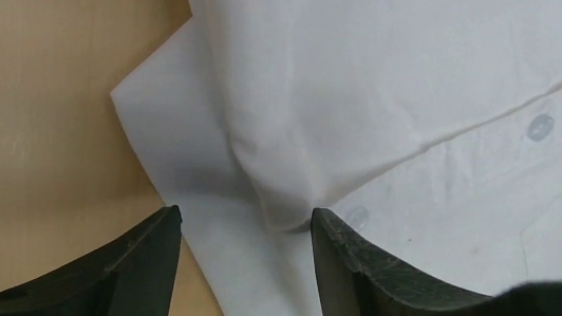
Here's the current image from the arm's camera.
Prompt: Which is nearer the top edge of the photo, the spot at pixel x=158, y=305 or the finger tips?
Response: the finger tips

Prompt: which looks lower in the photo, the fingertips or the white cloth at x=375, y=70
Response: the fingertips

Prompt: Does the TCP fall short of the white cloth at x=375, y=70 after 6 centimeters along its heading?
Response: no

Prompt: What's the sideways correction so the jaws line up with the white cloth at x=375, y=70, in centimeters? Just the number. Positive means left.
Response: -4.9

